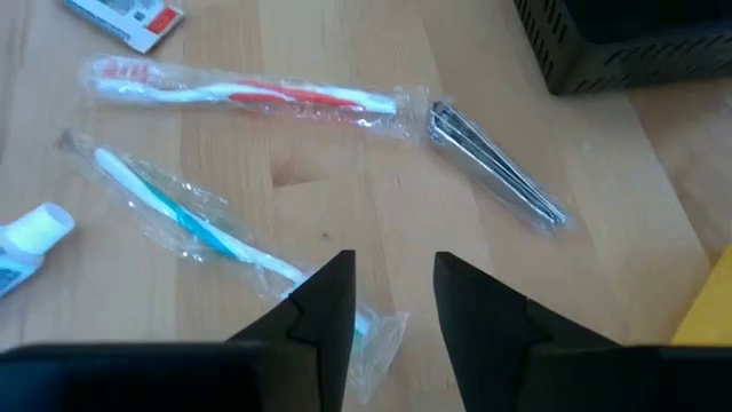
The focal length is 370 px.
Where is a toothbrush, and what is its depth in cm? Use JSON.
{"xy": [245, 92], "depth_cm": 18.9}
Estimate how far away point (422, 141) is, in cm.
18.6
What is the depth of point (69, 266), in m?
0.17
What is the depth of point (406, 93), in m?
0.20
